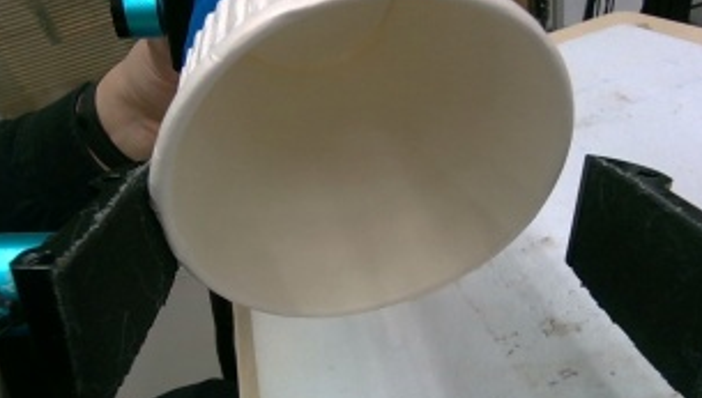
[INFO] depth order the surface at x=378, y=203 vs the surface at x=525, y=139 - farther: the surface at x=378, y=203
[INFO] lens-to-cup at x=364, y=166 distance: 13.3cm
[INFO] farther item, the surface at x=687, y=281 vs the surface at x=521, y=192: the surface at x=521, y=192
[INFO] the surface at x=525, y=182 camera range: 10.4cm
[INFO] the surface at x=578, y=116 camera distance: 48.1cm
